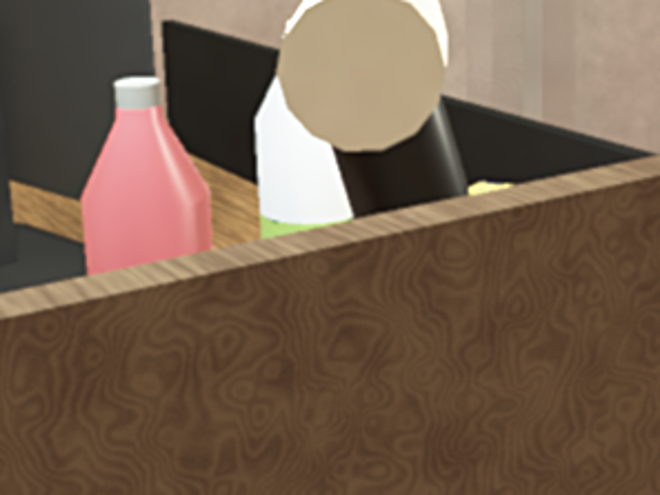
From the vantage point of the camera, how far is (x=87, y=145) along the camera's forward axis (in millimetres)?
1398

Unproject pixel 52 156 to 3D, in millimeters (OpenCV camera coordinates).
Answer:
(-284, -93, 1448)

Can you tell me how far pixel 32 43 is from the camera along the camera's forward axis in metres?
1.423

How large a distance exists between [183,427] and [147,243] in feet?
1.657

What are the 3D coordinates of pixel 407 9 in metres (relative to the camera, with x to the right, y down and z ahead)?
(0.036, -0.112, 0.679)

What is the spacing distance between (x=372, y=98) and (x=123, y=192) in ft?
0.949

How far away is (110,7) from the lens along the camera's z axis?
1.317 m

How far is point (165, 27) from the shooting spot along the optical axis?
2302 mm

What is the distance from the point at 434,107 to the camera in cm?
69.3

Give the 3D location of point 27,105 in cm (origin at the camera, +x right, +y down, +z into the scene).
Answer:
(-31.2, -14.7, 145.7)

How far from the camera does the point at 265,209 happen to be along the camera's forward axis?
1.174 meters

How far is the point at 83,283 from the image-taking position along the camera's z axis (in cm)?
42.8

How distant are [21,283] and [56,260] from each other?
7.4 cm

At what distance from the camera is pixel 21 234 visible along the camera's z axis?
5.383 feet

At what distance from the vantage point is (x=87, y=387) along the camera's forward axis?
1.382 feet
